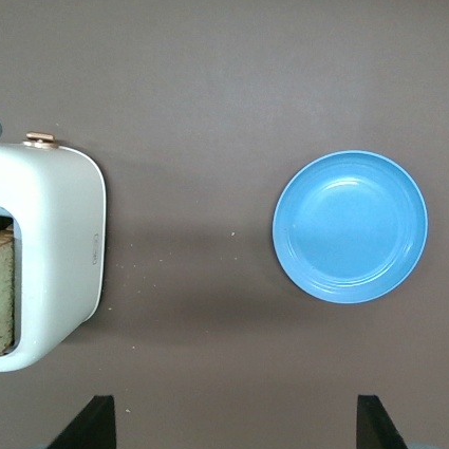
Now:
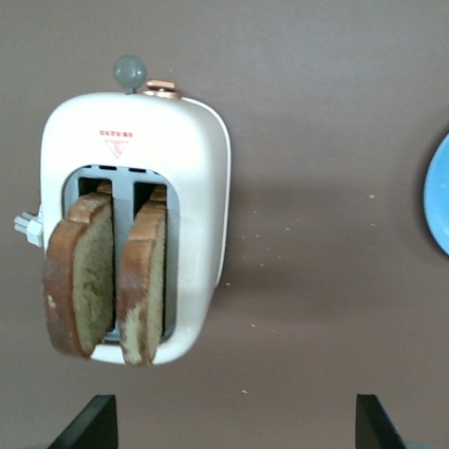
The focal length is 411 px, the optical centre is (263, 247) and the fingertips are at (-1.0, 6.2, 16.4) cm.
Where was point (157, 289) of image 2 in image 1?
[0, 303]
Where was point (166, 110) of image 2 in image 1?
[11, 159]
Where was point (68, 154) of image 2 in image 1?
out of view
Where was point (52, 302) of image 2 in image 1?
out of view
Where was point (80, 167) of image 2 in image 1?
out of view
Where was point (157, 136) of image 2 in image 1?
[2, 179]
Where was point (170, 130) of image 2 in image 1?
[13, 174]
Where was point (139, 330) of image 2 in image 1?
out of view
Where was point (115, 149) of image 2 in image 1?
out of view
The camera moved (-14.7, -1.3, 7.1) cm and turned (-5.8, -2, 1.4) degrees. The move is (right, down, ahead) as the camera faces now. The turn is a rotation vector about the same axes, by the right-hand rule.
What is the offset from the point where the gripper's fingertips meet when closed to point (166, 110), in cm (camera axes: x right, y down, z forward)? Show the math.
Match in image 1: (11, 159)
Lens distortion: small
Without the rotation = (11, 159) rotated by (5.8, 2, -1.4) degrees = (21, 123)
Shift in x = 21 - 166 = -145 px
Pixels from centre = 21 - 263 = -242 px
Depth = (focal length * move right - pixels from centre * move ahead) / shift = (411 * (-14.7) - (-242) * 7.1) / (-145) = (-6041.7 - (-1718.2)) / (-145) = -4323.5 / (-145) = 29.8 cm
Right of the camera = (x - centre x) * depth / focal length = (166 - 263) * 29.8 / 411 = -7.0 cm
Down from the camera = (y - centre y) * depth / focal length = (110 - 247) * 29.8 / 411 = -9.9 cm
From the fingertips = (right, down, depth) - fingertips = (-7.0, -9.9, 29.8) - (-1.0, 6.2, 16.4) = (-6.0, -16.1, 13.4) cm
Is that point where the fingertips would close? no
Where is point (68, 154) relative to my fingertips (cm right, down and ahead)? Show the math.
Match in image 1: out of view, so can't triangulate
Estimated depth ≈ 29.4 cm
Right of the camera ≈ -14.1 cm
Down from the camera ≈ -6.7 cm
From the fingertips = (right, down, depth) - fingertips = (-14.1, -6.7, 29.4) - (-1.0, 6.2, 16.4) = (-13.1, -12.9, 13.0) cm
Is that point where the fingertips would close? no
